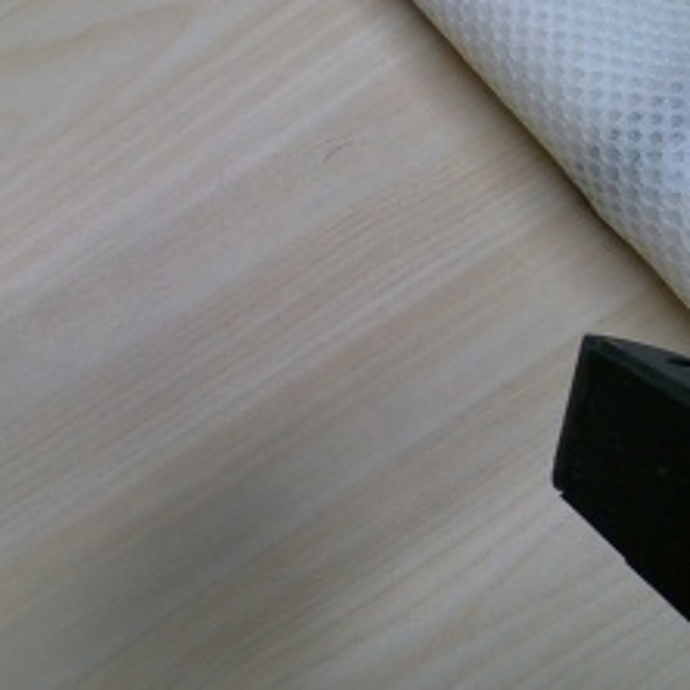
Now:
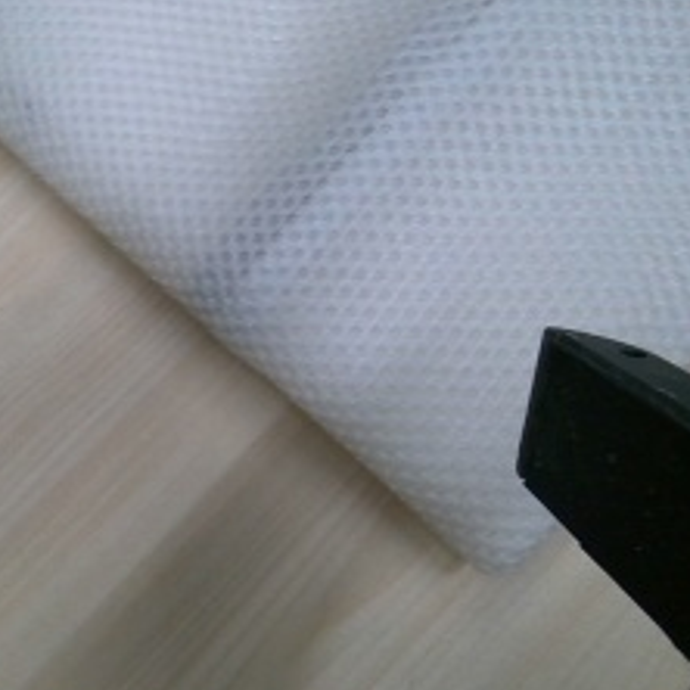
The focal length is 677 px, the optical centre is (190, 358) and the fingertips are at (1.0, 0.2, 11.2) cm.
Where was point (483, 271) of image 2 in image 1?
out of view
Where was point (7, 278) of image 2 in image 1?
[374, 111]
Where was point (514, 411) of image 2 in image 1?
out of view
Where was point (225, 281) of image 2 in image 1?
[627, 158]
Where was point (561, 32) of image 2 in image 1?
out of view
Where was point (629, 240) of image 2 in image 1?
out of view
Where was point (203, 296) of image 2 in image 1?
[595, 171]
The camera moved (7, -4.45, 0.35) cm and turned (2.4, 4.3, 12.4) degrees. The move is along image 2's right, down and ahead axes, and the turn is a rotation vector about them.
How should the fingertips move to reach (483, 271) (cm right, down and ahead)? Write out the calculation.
In image 1: out of view, so can't triangulate
Depth ~ 16.3 cm
Right of the camera = (x - centre x) * depth / focal length = (483 - 190) * 16.3 / 677 = 7.1 cm
Down from the camera = (y - centre y) * depth / focal length = (271 - 358) * 16.3 / 677 = -2.1 cm
From the fingertips = (right, down, depth) - fingertips = (7.1, -2.1, 16.3) - (1.0, 0.2, 11.2) = (6.1, -2.3, 5.1) cm
Would the fingertips close on that exact spot? no
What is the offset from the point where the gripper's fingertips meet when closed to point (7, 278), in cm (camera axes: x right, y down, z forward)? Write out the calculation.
In image 1: (374, 111)
Lens distortion: small
Without the rotation = (374, 111) rotated by (-2.4, -4.3, -12.4) degrees = (266, 119)
Shift in x = 266 - 7 = 259 px
Pixels from centre = 266 - 190 = 76 px
Depth = (focal length * move right - pixels from centre * move ahead) / shift = (677 * 7 - 76 * 0.35) / 259 = (4739 - 26.6) / 259 = 4712.4 / 259 = 18.2 cm
Right of the camera = (x - centre x) * depth / focal length = (7 - 190) * 18.2 / 677 = -4.9 cm
Down from the camera = (y - centre y) * depth / focal length = (278 - 358) * 18.2 / 677 = -2.2 cm
From the fingertips = (right, down, depth) - fingertips = (-4.9, -2.2, 18.2) - (1.0, 0.2, 11.2) = (-5.9, -2.4, 7.0) cm
Would the fingertips close on that exact spot? no
